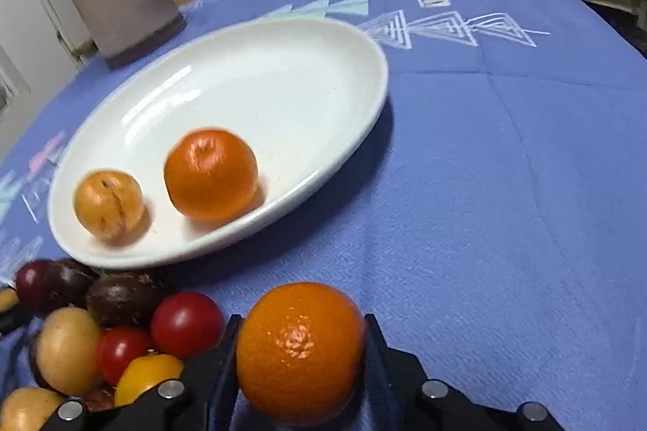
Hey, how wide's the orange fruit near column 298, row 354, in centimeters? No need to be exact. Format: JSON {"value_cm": 4}
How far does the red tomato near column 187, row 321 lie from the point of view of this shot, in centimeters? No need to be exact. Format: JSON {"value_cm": 13}
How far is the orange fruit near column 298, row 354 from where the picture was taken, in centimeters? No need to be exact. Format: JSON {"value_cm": 9}
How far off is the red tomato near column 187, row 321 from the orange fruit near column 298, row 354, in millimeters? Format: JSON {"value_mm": 58}
